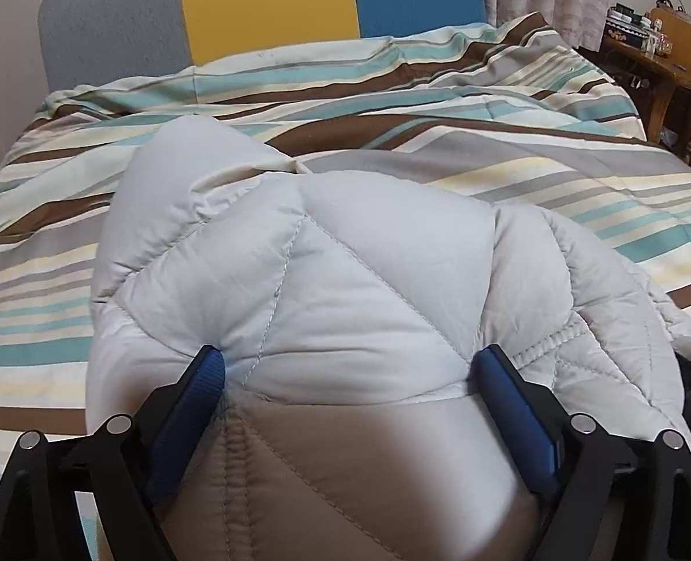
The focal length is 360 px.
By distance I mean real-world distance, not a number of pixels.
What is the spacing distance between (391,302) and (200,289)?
6.4cm

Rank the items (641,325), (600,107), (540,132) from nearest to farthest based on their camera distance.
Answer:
(641,325) < (540,132) < (600,107)

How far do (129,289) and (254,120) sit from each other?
0.421m

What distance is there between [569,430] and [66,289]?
0.305 metres

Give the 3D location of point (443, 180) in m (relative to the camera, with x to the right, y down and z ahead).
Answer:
(0.075, -0.076, 0.260)

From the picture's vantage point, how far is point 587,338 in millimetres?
104

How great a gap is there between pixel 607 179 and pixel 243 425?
34.9cm

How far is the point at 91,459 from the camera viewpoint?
55 millimetres

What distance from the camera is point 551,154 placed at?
262 mm

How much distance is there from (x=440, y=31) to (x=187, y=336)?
0.894 metres

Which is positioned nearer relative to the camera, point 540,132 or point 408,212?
point 408,212

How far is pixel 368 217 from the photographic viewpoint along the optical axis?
4.64 inches

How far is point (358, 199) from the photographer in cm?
12.0

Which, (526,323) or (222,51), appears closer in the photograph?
(526,323)

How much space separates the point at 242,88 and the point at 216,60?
0.111 meters

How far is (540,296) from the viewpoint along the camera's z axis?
0.363 feet

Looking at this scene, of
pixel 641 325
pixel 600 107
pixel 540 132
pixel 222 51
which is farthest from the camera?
pixel 222 51

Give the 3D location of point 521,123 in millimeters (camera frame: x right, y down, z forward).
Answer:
(240, -212, 408)

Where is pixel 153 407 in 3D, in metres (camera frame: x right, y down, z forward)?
(-0.049, 0.033, 0.077)

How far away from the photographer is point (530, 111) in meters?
0.421

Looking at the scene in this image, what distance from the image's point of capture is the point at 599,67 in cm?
98.7

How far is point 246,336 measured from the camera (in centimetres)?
11.4
